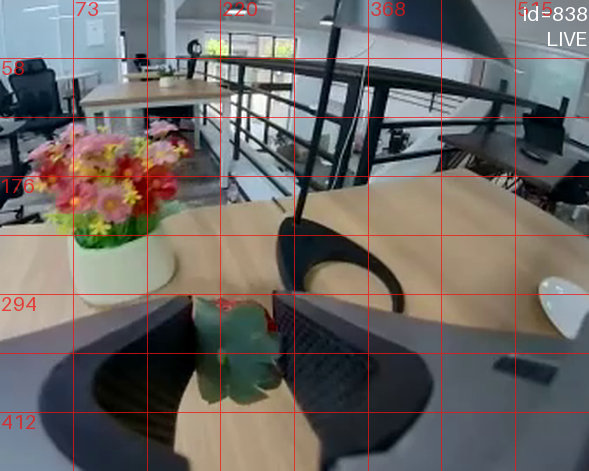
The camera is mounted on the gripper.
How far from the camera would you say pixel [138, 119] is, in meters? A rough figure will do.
3.3 m
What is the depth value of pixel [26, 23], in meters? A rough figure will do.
1.9 m
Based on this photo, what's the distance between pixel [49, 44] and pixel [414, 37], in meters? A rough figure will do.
5.5 m
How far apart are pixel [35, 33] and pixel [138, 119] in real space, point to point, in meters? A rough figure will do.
2.6 m
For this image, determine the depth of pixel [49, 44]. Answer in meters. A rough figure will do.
2.4 m
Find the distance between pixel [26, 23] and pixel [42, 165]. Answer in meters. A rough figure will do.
5.5 m
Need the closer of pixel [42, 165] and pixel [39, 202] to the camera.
pixel [42, 165]
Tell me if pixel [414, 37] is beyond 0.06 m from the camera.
yep
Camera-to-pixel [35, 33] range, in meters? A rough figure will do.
2.1 m
